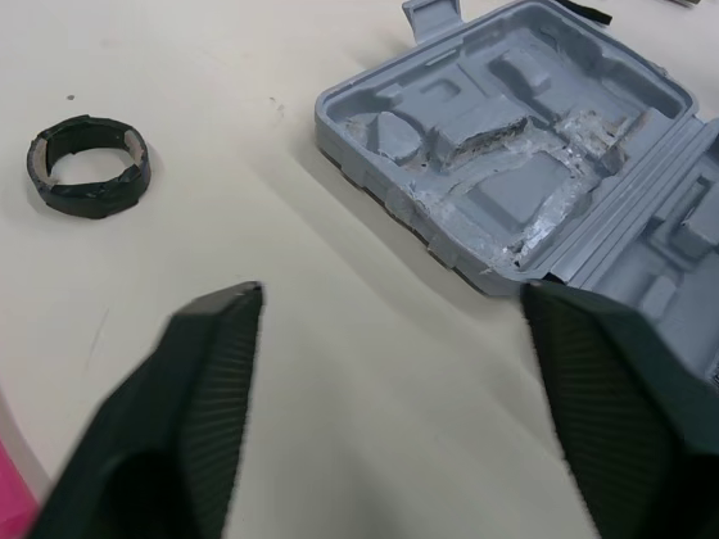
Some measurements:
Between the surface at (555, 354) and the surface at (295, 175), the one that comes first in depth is the surface at (555, 354).
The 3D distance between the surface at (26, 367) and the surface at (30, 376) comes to 0.3 centimetres.
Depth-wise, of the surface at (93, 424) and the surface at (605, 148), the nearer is the surface at (93, 424).
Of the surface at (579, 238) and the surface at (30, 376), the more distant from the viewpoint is the surface at (579, 238).
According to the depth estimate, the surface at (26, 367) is 15.3 centimetres from the camera.
